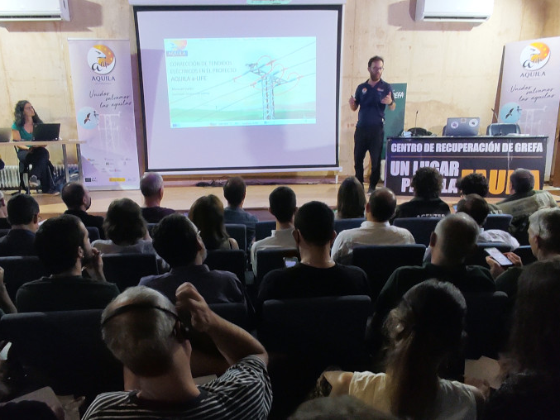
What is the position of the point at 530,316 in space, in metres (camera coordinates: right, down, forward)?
(0.63, 0.27, 1.08)

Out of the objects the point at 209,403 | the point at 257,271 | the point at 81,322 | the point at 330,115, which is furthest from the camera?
the point at 330,115

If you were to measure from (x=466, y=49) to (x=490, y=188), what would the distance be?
8.78ft

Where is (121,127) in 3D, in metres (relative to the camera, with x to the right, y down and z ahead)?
(-2.34, -1.21, 6.03)

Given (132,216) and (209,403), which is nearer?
(209,403)

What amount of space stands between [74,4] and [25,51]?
1.03 meters

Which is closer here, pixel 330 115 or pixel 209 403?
pixel 209 403

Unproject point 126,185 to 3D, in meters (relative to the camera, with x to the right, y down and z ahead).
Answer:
(-2.30, -0.37, 6.18)

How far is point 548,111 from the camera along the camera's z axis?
649 centimetres

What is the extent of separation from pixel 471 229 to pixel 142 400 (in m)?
1.42

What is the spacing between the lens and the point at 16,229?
2.35 meters

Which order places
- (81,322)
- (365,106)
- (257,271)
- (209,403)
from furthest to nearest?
(365,106) > (257,271) > (81,322) > (209,403)

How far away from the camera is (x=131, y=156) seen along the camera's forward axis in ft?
20.0

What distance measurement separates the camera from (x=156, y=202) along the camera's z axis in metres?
3.23

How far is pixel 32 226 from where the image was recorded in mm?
2428

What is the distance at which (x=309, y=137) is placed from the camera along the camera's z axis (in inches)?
255

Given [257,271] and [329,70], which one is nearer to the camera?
[257,271]

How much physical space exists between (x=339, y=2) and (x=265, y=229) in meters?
4.40

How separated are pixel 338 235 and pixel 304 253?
0.74 m

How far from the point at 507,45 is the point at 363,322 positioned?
6744 mm

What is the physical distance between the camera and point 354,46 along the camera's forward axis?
259 inches

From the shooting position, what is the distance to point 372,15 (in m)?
6.50

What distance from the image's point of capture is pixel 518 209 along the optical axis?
3343 mm
